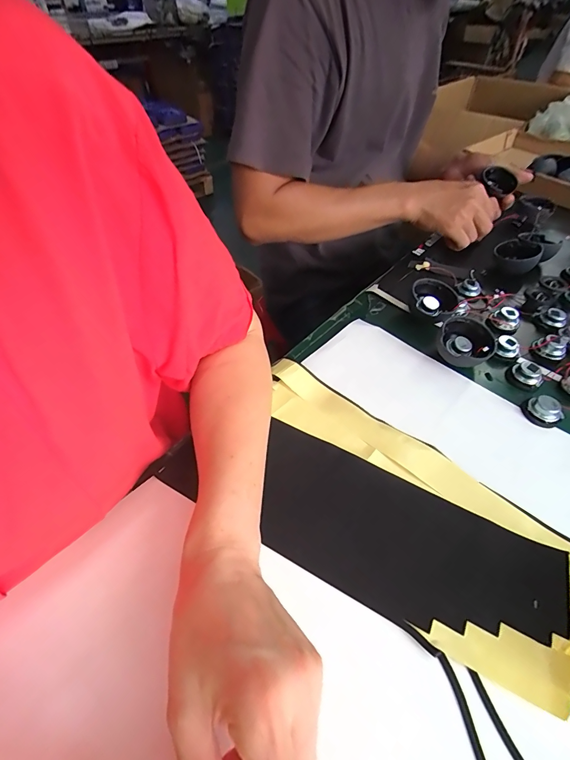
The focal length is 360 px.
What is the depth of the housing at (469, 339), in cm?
41.6
